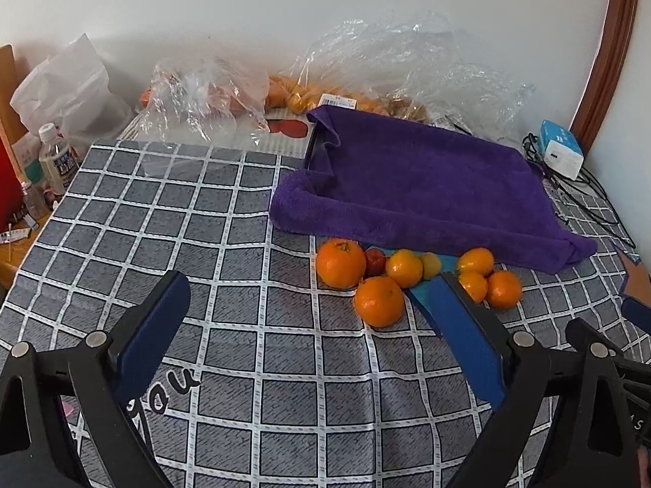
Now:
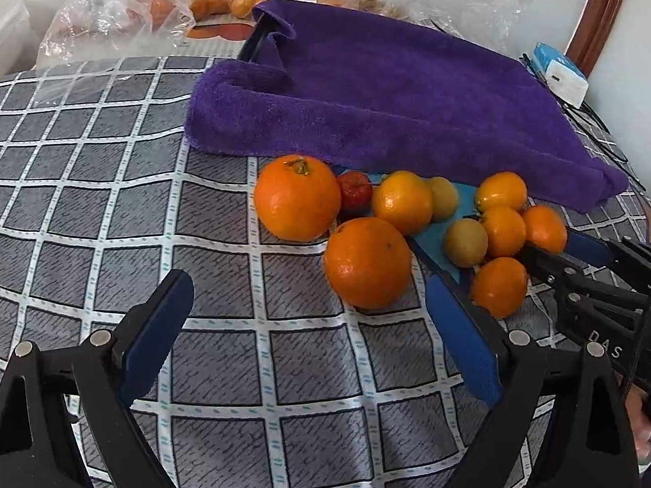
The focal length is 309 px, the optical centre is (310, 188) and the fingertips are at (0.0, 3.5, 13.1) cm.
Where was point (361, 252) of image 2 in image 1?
[374, 294]
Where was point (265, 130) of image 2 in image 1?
[321, 219]
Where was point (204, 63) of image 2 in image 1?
[274, 160]
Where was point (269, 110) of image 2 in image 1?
[325, 208]
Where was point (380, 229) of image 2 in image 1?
[387, 282]
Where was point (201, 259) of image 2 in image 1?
[284, 295]
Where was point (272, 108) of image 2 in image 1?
[327, 207]
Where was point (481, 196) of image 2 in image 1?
[460, 264]
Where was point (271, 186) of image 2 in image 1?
[326, 257]
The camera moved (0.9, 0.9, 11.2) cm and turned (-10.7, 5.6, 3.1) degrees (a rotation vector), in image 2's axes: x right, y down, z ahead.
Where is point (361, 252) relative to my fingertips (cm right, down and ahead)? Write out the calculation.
In image 1: (374, 294)
Lens distortion: too large to triangulate
Depth by eye: about 12.1 cm
Right of the camera = (x - centre x) * depth / focal length = (361 - 310) * 12.1 / 309 = 2.0 cm
Down from the camera = (y - centre y) * depth / focal length = (252 - 188) * 12.1 / 309 = 2.5 cm
Offset = (right, down, depth) - fingertips = (2.0, 2.5, 12.1) - (0.0, 3.5, 13.1) = (2.0, -1.0, -1.0) cm
Is that point where the fingertips would close? maybe
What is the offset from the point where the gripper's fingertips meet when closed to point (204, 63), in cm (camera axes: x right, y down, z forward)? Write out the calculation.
In image 1: (274, 160)
Lens distortion: too large to triangulate
Depth by eye: about 24.0 cm
Right of the camera: about -9.1 cm
Down from the camera: about -10.8 cm
Offset = (right, down, depth) - fingertips = (-9.1, -10.8, 24.0) - (0.0, 3.5, 13.1) = (-9.1, -14.3, 10.9) cm
Is that point where the fingertips would close? no
